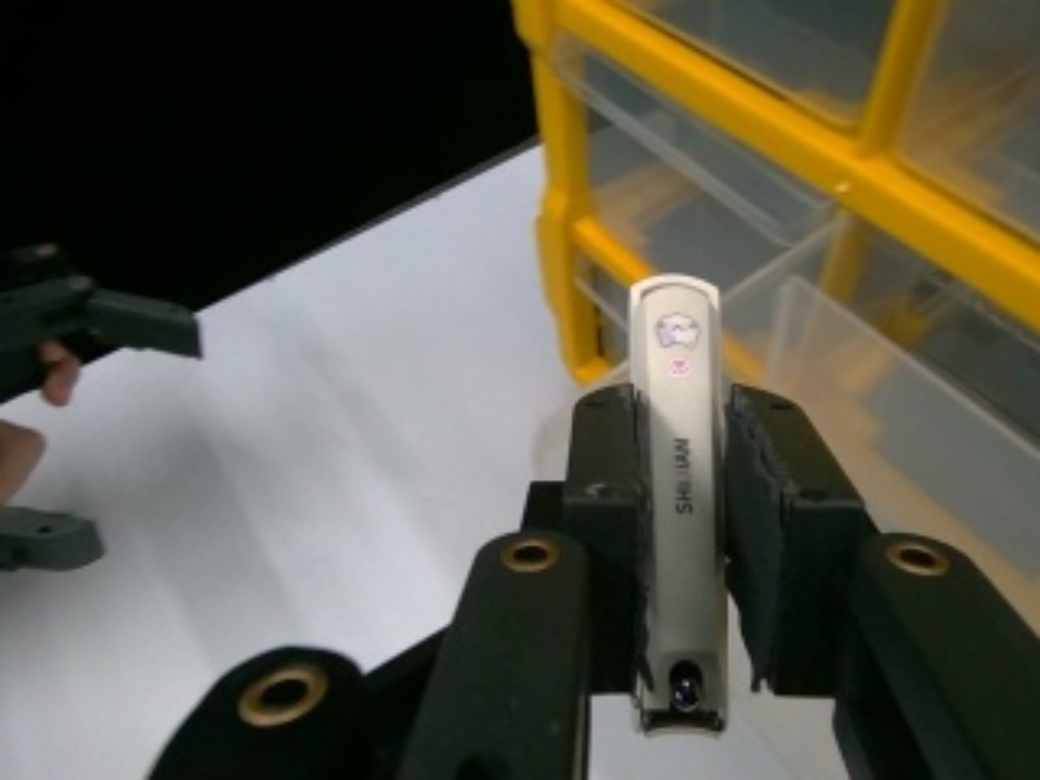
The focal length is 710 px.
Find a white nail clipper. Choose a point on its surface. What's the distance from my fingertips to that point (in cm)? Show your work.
Where the fingertips would meet: pixel (665, 431), depth ≈ 11.2 cm
White nail clipper: pixel (674, 300), depth ≈ 9.4 cm
Ahead = object depth - fingertip depth = 9.4 - 11.2 = -1.8 cm
Right of the fingertips ≈ 0.0 cm
Down from the fingertips ≈ -1.8 cm
Straight-line distance = √(ahead² + right² + down²) = √((-1.8)² + 0.0² + (-1.8)²) = 2.5 cm
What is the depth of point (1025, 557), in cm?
16.1
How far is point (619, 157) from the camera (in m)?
0.26
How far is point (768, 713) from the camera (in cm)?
29.4
